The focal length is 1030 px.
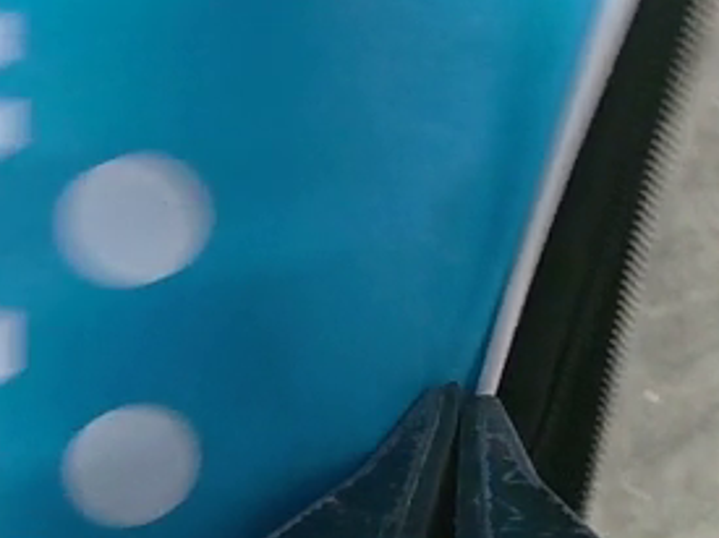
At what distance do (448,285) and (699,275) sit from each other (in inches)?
2.13

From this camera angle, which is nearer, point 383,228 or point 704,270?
point 383,228

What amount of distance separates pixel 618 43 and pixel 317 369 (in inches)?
2.80

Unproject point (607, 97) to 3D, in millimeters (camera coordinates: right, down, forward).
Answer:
(41, -28, 165)

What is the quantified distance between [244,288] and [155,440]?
2.4 cm

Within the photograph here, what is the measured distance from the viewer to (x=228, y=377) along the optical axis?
14.6 cm

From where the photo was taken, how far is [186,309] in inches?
5.63

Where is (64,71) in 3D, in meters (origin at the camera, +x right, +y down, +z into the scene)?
(-0.036, -0.024, 0.133)

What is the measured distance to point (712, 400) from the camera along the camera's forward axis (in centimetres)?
18.7

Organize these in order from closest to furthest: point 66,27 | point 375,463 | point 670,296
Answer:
point 375,463
point 66,27
point 670,296

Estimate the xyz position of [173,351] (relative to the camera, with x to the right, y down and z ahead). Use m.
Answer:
(-0.025, 0.011, 0.143)

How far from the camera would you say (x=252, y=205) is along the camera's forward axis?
0.143m

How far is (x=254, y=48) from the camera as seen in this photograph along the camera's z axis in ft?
0.460

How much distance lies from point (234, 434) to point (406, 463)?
4.2 cm

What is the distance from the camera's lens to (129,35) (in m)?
0.135

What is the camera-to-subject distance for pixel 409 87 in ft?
0.487

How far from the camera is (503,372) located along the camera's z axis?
0.164 metres

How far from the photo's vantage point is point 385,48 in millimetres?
146

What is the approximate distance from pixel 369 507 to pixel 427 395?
0.046 meters

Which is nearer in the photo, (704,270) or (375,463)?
(375,463)

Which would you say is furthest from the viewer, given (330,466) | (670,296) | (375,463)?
(670,296)
